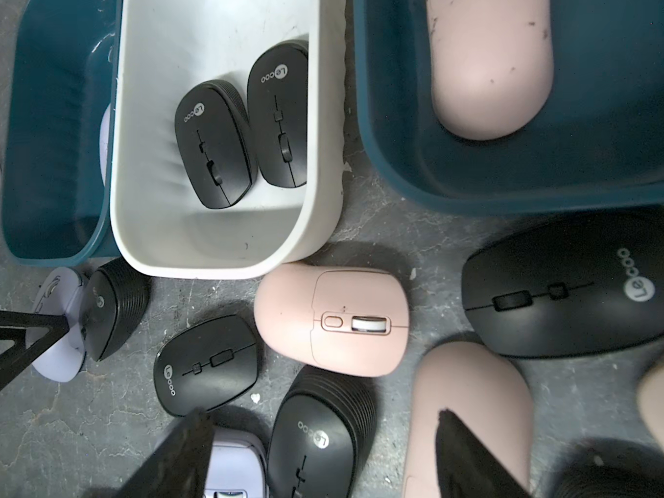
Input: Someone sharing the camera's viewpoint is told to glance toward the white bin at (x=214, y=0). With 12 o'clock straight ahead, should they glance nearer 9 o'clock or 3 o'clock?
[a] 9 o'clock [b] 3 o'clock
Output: [a]
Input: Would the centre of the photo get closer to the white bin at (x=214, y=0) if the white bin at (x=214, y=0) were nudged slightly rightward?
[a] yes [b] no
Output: [a]
